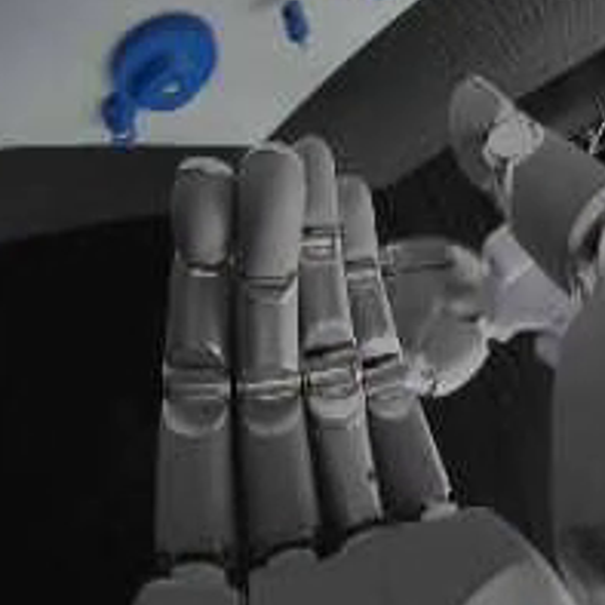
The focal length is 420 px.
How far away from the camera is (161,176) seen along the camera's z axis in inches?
14.26

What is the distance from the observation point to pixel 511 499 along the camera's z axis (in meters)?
1.385

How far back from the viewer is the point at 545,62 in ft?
1.541

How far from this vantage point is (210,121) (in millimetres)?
316

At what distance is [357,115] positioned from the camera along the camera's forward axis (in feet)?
1.402

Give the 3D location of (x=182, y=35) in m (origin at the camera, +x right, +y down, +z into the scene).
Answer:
(-0.071, -0.109, 0.206)

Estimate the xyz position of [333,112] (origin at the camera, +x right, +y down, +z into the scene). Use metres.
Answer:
(0.025, -0.151, 0.398)

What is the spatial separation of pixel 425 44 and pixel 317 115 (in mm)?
117

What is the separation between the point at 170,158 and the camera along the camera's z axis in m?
0.342

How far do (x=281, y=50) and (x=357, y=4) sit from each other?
0.058m

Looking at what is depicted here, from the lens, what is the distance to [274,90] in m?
0.315

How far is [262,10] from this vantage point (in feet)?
0.742

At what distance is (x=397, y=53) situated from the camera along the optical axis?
33.6cm

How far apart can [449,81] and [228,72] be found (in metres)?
0.284

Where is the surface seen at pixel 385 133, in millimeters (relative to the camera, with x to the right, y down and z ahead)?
(101, -176, 511)

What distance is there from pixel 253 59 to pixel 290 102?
0.081m

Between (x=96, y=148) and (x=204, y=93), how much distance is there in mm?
83
